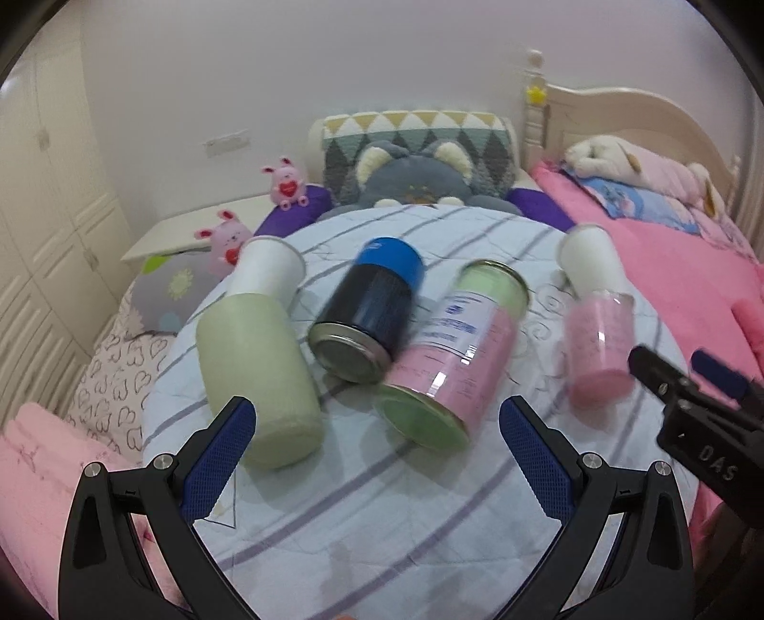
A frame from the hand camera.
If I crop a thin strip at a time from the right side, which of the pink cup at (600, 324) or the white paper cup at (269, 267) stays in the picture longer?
the white paper cup
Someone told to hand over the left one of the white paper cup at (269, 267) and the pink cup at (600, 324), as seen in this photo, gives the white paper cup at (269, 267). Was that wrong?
no
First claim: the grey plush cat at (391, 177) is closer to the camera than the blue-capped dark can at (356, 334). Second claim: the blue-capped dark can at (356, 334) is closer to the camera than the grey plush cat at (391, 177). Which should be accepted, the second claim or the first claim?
the second claim
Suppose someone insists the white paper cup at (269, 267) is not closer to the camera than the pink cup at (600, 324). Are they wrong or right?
right
